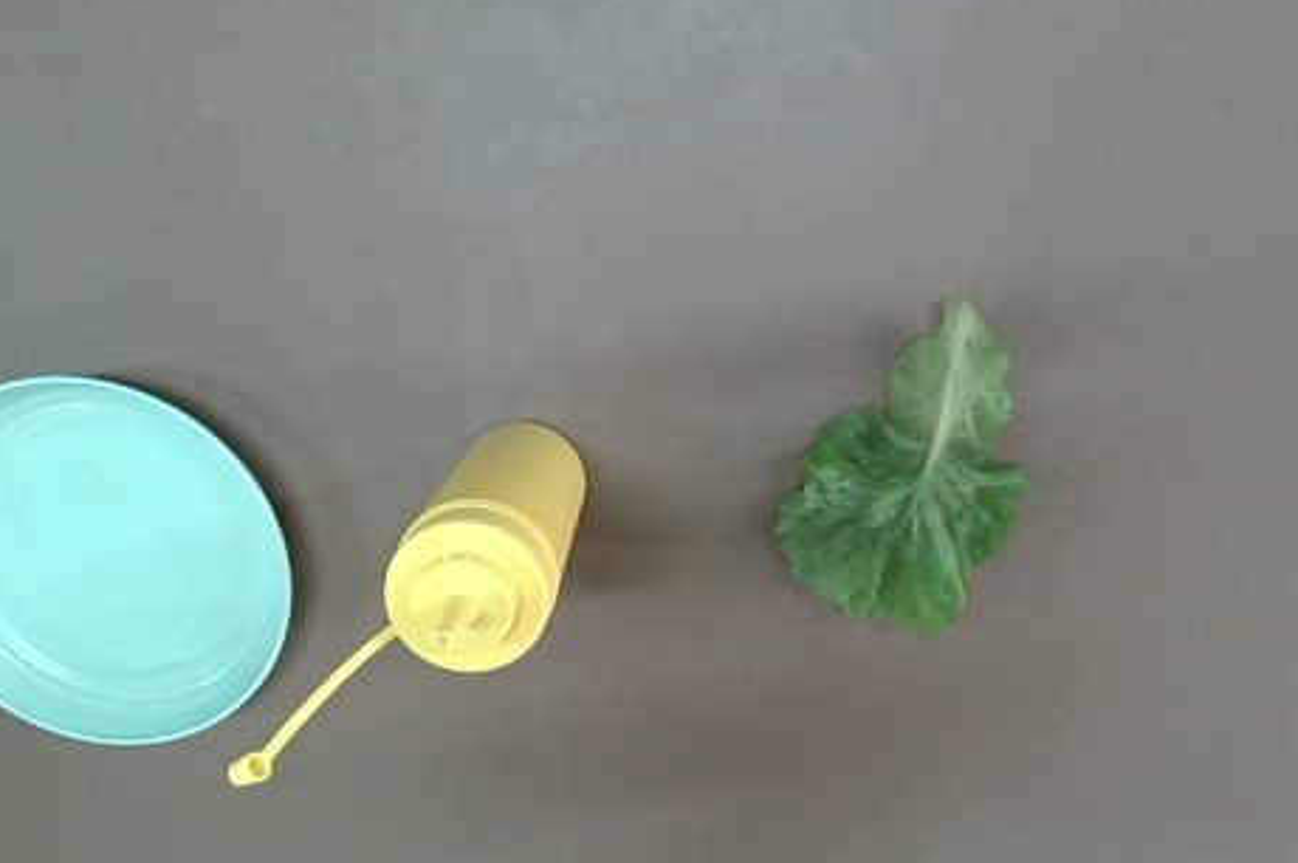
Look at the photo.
Next: overall length of the green lettuce leaf located at column 898, row 511. Answer in inches.
Answer: 6.2 in
Could you tell me the width of the green lettuce leaf located at column 898, row 511 in inches?
Answer: 4.2 in
How far into the scene is the yellow squeeze bottle located at column 472, row 585, counting from the camera in inches?
Answer: 15.6 in
